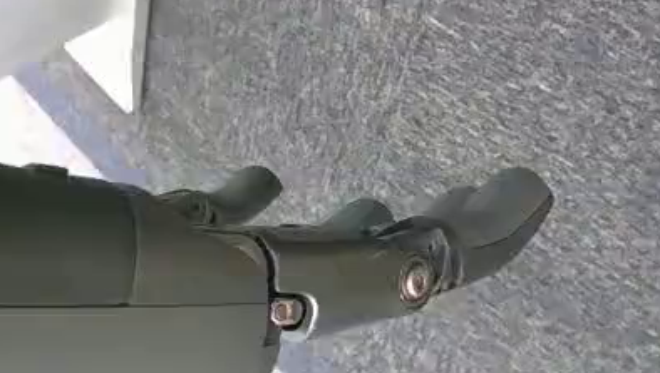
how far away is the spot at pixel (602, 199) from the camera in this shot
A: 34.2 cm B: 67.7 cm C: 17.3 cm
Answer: B
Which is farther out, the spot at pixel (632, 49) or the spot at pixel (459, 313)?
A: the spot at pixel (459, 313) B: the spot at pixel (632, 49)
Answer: A
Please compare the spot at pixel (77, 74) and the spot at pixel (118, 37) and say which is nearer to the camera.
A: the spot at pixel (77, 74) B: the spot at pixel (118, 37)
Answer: B
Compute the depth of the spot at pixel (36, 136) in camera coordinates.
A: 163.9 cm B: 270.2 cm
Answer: A
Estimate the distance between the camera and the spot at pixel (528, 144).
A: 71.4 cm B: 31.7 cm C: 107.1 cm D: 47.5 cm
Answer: A
